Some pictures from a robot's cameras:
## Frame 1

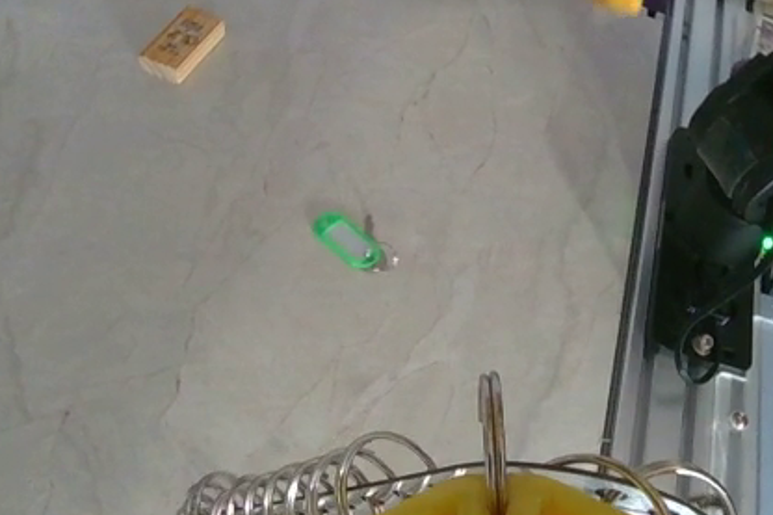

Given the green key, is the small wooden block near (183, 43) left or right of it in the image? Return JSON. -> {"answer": "left"}
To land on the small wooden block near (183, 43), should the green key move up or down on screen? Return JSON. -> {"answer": "up"}
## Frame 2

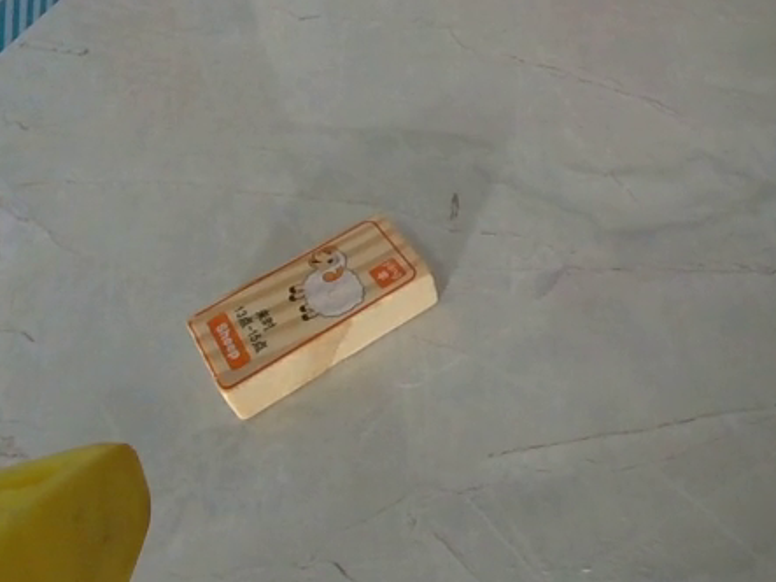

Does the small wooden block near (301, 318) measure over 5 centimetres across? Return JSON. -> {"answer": false}
